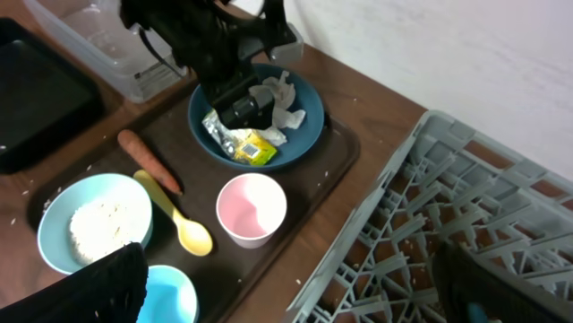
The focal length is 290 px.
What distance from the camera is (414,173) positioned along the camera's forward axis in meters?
0.441

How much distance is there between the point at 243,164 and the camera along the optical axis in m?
0.431

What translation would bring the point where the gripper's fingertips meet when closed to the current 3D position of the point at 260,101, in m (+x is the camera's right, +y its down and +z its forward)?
(-0.026, -0.102, 0.245)

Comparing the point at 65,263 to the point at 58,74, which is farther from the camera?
the point at 58,74

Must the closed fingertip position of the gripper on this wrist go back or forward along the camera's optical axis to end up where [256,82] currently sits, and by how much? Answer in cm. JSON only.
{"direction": "forward", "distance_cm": 23.7}

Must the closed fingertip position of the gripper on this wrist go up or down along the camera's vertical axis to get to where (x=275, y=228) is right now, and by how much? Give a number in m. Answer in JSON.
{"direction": "down", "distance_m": 0.040}

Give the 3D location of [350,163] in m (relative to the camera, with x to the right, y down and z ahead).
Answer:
(0.104, 0.006, 0.454)

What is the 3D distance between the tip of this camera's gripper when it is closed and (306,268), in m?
0.297

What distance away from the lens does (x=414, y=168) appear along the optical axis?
447mm

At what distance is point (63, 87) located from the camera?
48.0 cm

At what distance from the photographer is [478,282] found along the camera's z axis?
7.4cm

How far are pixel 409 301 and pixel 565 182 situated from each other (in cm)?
24.5

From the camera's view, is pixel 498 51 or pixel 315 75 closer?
pixel 498 51

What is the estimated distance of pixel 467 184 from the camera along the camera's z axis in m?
0.439

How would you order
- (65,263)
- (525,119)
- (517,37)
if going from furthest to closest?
(525,119) > (517,37) > (65,263)

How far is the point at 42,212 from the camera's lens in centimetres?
37.4

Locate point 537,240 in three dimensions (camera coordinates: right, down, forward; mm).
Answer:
(342, 108, 388)

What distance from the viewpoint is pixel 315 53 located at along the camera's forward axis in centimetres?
58.7

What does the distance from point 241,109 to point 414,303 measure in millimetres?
310

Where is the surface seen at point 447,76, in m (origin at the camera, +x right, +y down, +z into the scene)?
(0.270, -0.137, 0.477)

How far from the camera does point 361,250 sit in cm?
38.3

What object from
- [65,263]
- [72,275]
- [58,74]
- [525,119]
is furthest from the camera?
[58,74]

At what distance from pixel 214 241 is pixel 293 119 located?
0.708 feet

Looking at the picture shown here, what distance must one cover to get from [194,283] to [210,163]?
166 millimetres

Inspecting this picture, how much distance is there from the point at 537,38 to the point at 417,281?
350mm

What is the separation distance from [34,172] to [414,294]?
1.734 ft

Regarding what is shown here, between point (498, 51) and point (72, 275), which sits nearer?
point (72, 275)
